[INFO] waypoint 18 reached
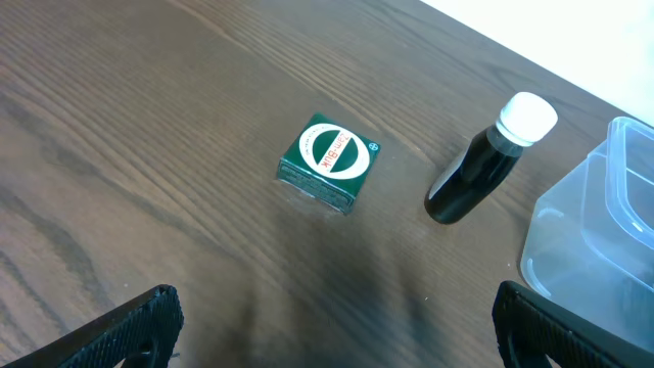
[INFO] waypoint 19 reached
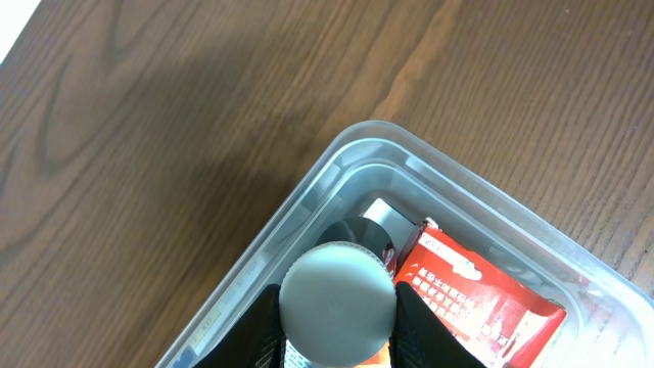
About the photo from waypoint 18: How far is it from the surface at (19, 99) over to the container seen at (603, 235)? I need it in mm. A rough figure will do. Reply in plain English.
About 414 millimeters, straight-line.
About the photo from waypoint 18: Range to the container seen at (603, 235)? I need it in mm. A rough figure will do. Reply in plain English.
The camera is 208 millimeters from the container seen at (603, 235).
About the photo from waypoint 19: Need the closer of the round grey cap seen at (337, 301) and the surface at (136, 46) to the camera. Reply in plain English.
It looks like the round grey cap seen at (337, 301) is nearer.
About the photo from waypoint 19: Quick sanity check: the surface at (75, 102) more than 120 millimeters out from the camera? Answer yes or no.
Yes
